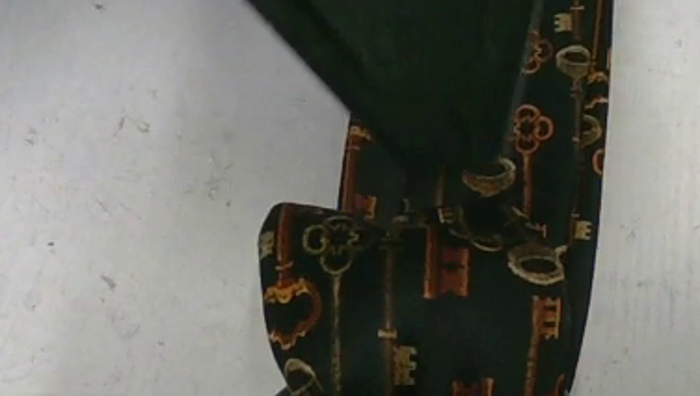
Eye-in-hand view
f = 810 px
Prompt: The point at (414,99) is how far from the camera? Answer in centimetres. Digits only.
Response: 9

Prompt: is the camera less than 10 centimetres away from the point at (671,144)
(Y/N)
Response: N

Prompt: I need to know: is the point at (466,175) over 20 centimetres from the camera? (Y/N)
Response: N

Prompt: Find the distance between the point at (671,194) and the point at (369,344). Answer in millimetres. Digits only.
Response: 84

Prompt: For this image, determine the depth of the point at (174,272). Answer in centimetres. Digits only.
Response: 17

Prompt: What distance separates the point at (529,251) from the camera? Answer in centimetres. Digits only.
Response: 11

